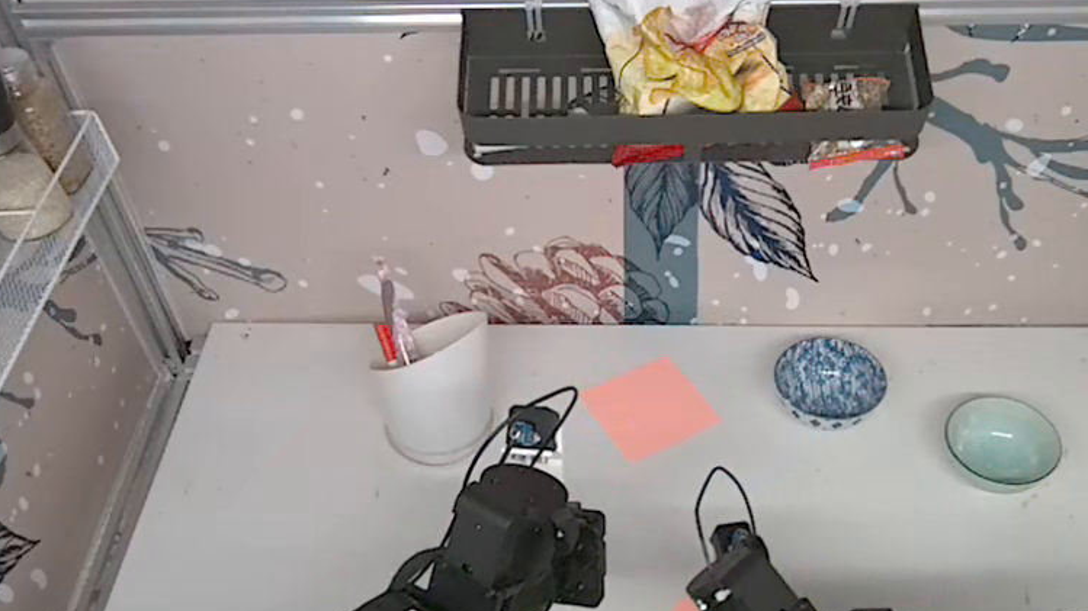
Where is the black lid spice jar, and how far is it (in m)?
(21, 195), 0.849 m
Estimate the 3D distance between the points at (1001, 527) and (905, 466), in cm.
11.6
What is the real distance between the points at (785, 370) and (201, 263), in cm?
67.0
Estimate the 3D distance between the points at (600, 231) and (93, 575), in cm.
65.4
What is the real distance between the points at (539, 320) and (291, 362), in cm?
29.4
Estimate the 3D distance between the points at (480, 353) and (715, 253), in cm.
34.3
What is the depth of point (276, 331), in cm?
125.4
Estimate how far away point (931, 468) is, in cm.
111.7
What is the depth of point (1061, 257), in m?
1.231
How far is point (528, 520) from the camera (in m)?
0.639
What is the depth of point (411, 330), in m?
1.099
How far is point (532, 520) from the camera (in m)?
0.640
